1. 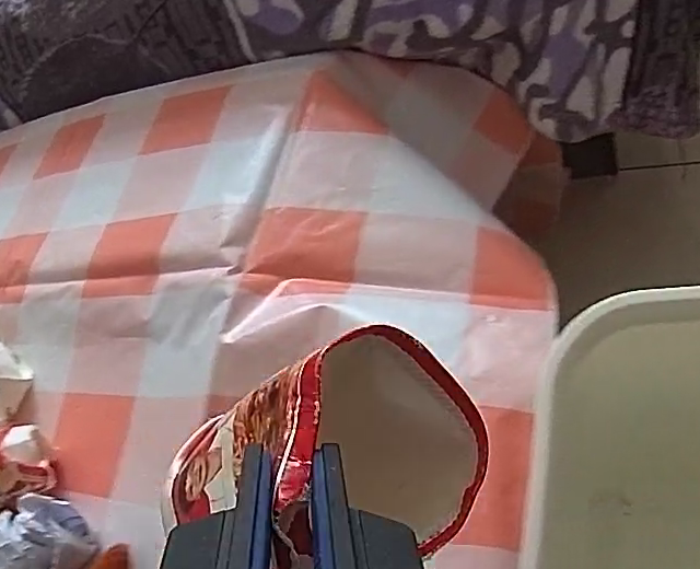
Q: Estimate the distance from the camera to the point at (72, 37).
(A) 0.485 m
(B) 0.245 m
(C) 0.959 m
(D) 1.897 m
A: A
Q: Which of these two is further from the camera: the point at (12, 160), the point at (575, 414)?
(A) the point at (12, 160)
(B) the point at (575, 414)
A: A
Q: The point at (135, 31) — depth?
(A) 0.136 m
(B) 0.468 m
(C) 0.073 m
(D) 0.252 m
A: B
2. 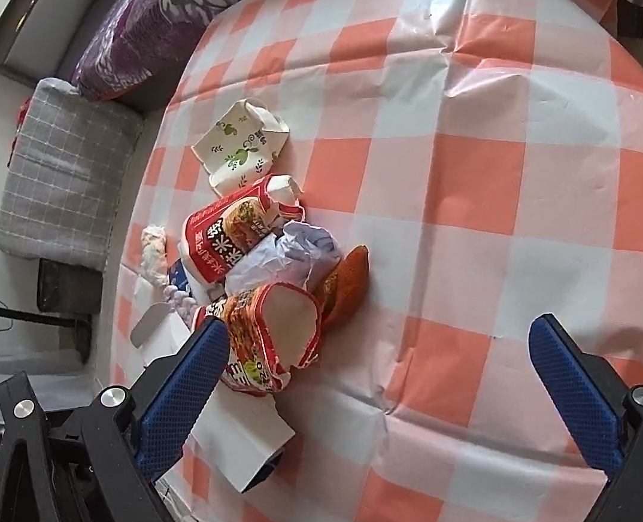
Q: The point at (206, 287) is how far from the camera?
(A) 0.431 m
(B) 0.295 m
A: B
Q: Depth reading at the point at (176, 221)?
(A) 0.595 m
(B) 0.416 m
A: B
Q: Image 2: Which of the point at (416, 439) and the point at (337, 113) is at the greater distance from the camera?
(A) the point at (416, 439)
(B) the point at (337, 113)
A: B
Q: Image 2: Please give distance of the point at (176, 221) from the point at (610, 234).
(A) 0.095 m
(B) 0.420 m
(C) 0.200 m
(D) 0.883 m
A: B
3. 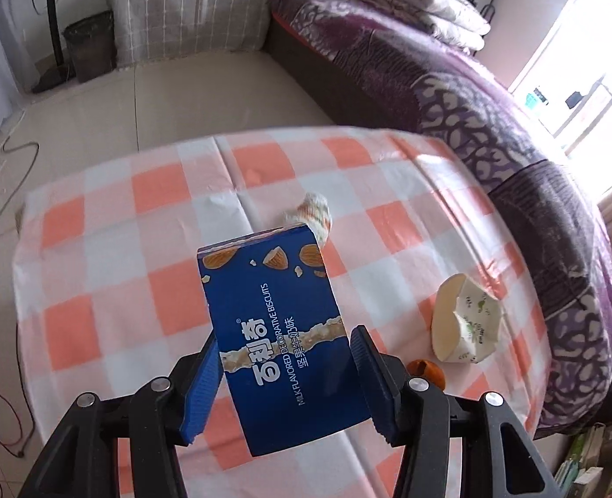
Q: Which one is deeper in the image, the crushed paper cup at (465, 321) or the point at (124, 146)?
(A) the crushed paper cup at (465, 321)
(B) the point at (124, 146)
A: B
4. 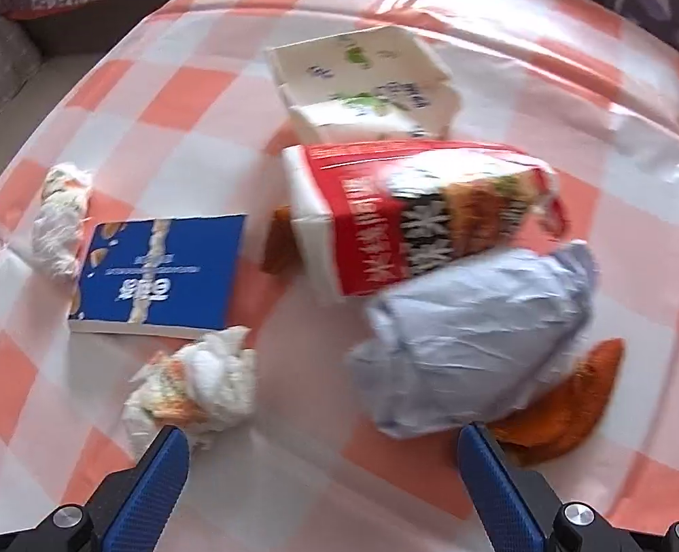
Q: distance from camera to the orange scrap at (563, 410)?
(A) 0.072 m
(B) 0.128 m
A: B
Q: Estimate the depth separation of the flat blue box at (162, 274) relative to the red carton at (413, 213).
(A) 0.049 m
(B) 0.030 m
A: A
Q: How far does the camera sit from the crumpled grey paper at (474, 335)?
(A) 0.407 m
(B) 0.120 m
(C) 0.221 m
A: B
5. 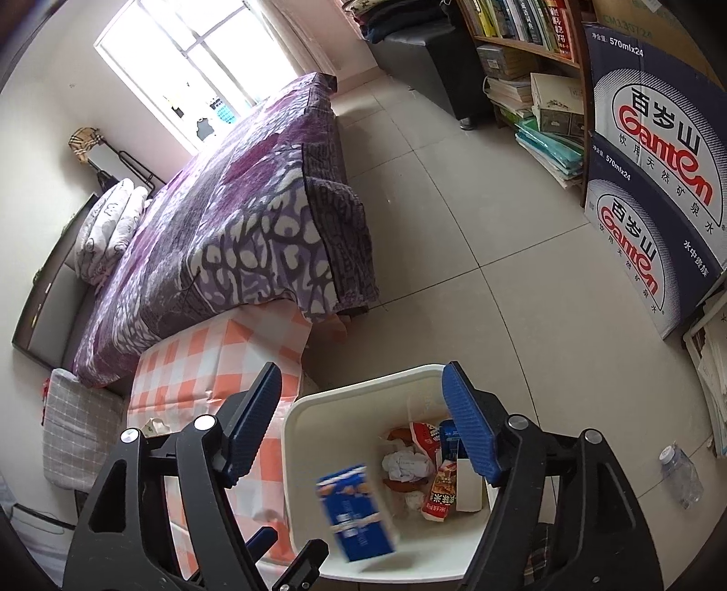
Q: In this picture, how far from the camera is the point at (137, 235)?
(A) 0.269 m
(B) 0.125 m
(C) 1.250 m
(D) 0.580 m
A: C
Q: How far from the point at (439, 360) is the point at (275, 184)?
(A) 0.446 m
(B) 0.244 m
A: A
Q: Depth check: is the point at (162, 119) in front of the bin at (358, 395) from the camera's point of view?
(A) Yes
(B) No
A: B
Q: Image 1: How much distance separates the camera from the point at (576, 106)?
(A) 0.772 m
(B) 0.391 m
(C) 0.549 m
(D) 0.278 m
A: B
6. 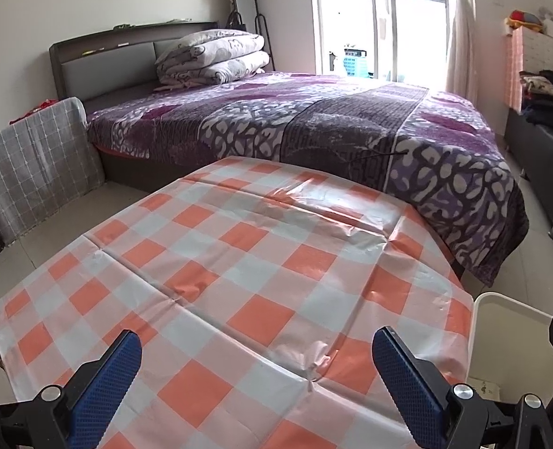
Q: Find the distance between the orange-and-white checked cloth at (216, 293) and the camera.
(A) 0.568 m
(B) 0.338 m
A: B
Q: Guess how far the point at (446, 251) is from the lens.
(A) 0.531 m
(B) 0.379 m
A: A
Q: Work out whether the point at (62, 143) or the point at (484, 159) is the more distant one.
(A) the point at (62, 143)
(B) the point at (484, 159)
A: A
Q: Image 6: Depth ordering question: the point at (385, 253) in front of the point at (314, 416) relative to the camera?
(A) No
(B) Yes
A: A
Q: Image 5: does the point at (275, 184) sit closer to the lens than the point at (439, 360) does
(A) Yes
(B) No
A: A
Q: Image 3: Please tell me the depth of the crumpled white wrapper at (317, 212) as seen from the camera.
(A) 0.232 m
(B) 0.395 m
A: A
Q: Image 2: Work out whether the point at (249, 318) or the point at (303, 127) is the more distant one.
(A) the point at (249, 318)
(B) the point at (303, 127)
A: B
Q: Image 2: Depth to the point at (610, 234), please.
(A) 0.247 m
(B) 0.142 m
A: B
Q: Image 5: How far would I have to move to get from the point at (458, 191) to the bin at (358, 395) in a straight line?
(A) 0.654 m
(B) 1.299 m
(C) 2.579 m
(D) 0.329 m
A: A
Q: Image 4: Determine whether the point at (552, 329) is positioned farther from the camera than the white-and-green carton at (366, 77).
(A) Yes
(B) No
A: B
